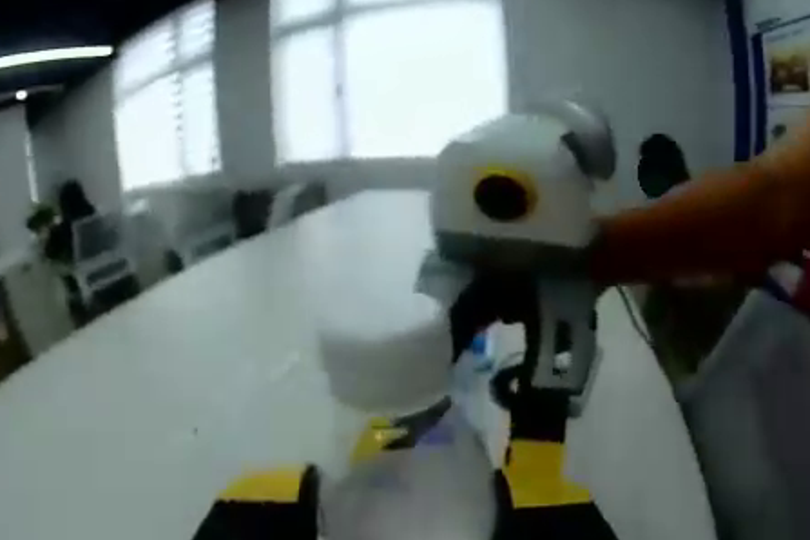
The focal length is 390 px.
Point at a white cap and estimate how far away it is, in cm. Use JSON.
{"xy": [388, 350], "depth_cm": 8.0}
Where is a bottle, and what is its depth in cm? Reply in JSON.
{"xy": [408, 491], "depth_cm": 8.5}
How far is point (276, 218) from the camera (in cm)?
143.7
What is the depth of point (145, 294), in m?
0.875
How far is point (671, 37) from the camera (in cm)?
156.3
